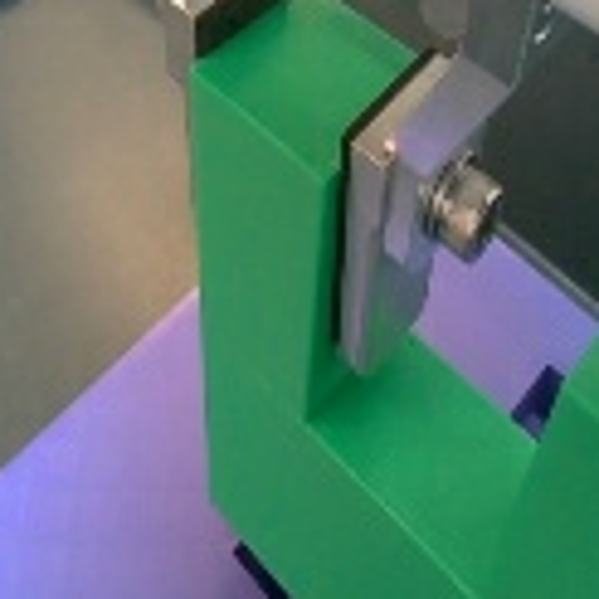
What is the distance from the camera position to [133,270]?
1.091ft

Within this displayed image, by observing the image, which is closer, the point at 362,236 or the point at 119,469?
the point at 362,236

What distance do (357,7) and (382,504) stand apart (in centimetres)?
27.8

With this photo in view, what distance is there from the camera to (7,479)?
21.8 cm

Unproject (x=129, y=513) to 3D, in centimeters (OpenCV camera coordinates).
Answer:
(-4.9, 4.7, 21.5)

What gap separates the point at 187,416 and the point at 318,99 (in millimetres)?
123

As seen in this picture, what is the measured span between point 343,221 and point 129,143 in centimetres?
26.6

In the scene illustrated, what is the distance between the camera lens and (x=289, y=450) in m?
0.156

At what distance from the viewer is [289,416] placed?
0.151m

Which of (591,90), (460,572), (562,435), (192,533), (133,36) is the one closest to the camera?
(562,435)

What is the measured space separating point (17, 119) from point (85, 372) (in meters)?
0.126

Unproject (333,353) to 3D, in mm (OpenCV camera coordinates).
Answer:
(6, 8, 146)

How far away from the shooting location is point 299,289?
132mm

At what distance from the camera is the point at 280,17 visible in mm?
140

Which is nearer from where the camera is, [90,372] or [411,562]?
[411,562]

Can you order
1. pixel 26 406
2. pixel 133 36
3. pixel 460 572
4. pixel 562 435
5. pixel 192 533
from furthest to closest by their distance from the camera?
pixel 133 36, pixel 26 406, pixel 192 533, pixel 460 572, pixel 562 435

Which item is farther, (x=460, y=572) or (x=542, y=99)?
(x=542, y=99)

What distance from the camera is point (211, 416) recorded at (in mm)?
174

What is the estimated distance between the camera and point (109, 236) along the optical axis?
1.121 ft

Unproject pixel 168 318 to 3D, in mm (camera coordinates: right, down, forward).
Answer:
(-44, 5, 252)

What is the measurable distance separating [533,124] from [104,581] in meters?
0.241

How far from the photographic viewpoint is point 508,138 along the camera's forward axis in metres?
0.358
